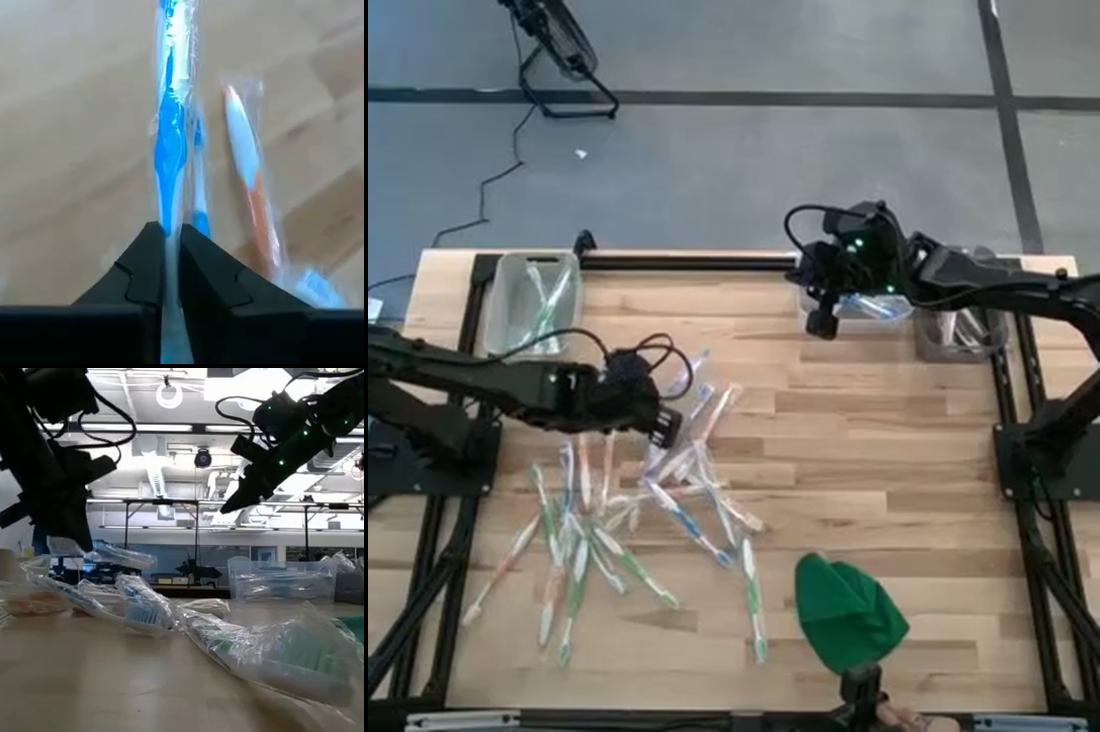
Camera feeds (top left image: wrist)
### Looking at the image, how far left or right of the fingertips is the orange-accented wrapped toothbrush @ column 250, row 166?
Looks like 6.1 centimeters right.

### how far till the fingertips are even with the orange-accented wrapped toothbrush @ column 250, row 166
9.8 centimeters from the fingertips.

